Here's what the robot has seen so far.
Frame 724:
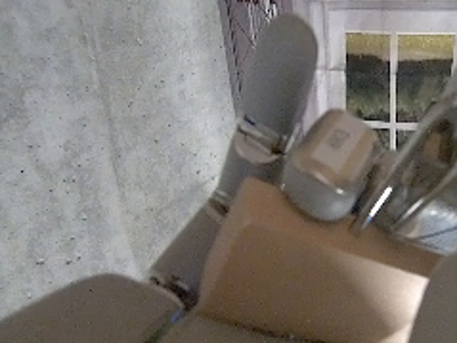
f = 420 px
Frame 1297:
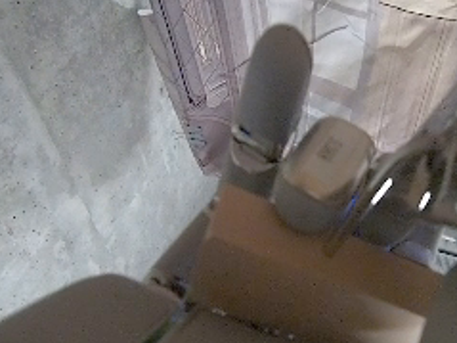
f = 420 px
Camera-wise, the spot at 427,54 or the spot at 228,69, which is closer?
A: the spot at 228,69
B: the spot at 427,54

B: the spot at 427,54

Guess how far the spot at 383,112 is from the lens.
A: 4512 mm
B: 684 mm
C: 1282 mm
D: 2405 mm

B: 684 mm

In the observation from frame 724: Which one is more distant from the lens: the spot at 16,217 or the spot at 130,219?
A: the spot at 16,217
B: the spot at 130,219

B: the spot at 130,219

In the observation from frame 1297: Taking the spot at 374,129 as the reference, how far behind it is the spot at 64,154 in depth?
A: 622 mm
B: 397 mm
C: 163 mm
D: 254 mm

C: 163 mm

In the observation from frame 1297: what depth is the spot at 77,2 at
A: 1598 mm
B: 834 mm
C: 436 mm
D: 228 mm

B: 834 mm

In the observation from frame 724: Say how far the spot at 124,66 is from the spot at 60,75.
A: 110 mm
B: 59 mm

A: 110 mm

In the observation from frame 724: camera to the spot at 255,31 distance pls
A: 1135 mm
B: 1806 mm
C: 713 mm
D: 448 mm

C: 713 mm

